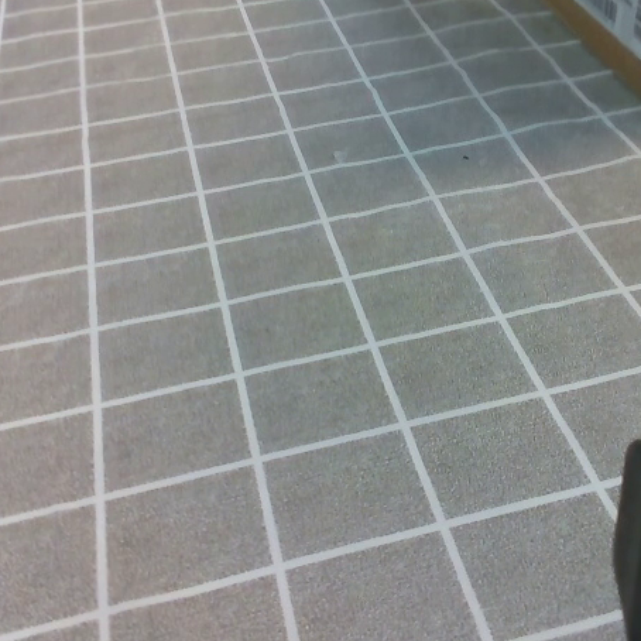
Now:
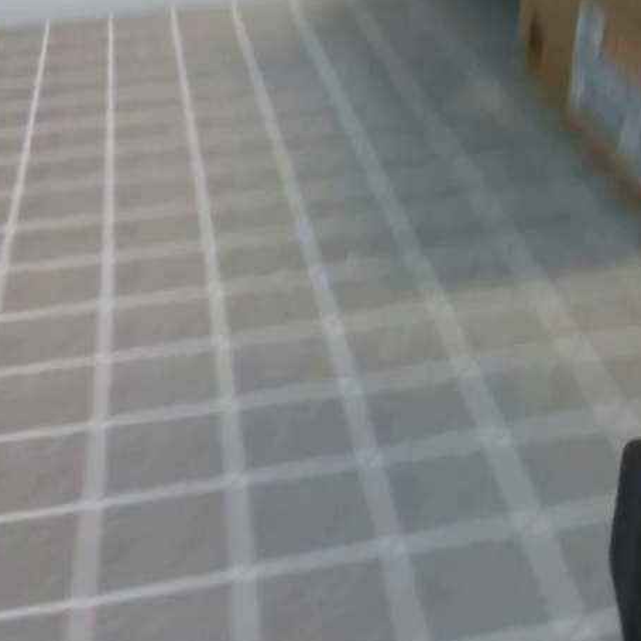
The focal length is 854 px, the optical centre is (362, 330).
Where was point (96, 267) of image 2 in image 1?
[77, 179]
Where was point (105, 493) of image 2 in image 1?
[106, 395]
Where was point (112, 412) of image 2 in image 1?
[105, 319]
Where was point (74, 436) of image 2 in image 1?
[70, 343]
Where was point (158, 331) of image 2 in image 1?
[146, 239]
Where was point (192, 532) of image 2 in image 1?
[195, 430]
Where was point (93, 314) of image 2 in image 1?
[78, 224]
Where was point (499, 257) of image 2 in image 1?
[489, 153]
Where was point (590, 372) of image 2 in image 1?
[586, 261]
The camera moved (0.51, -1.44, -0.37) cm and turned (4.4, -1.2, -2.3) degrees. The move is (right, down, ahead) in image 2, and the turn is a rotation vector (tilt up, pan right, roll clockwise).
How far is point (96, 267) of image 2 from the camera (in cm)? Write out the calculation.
Match in image 1: (77, 179)
Lens distortion: small
Corrected for the turn = (77, 179) rotated by (-4.4, 1.2, 2.3) degrees = (105, 236)
Parallax in y = 236 - 267 = -31 px
Pixels from centre = 236 - 330 = -94 px
Depth = (focal length · move down - pixels from centre · move ahead) / parallax = (854 · (-1.44) - (-94) · (-0.37)) / (-31) = (-1229.76 - 34.78) / (-31) = -1264.54 / (-31) = 40.8 cm
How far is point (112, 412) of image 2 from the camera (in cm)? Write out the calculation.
Match in image 1: (105, 319)
Lens distortion: small
Corrected for the turn = (105, 319) rotated by (-4.4, 1.2, 2.3) degrees = (123, 375)
Parallax in y = 375 - 412 = -37 px
Pixels from centre = 375 - 330 = 45 px
Depth = (focal length · move down - pixels from centre · move ahead) / parallax = (854 · (-1.44) - 45 · (-0.37)) / (-37) = (-1229.76 - (-16.65)) / (-37) = -1213.11 / (-37) = 32.8 cm
